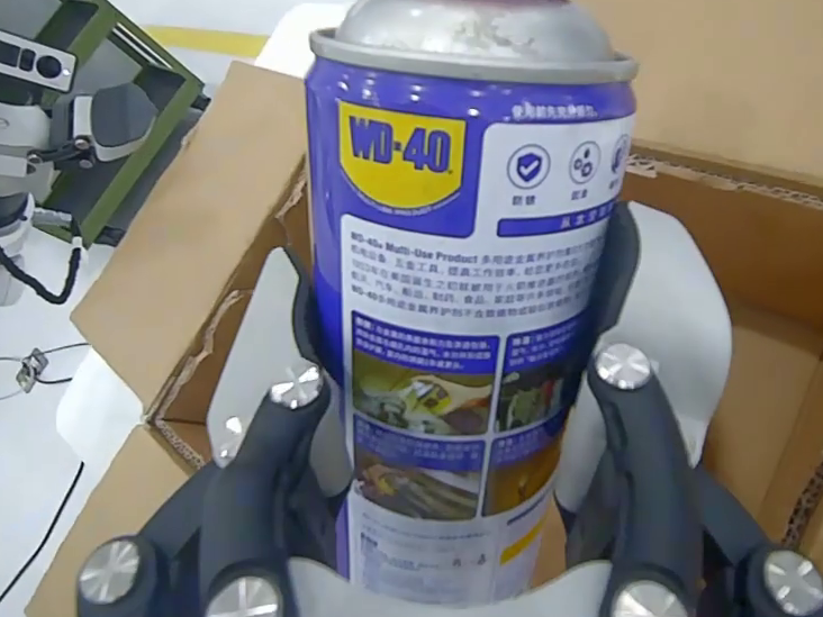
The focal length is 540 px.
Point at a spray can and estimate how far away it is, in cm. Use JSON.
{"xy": [471, 208], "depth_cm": 8.3}
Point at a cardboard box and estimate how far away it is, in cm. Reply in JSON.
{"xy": [814, 51], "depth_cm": 20.2}
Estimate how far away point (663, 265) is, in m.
0.09
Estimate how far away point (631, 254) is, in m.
0.10
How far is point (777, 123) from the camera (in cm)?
20.6
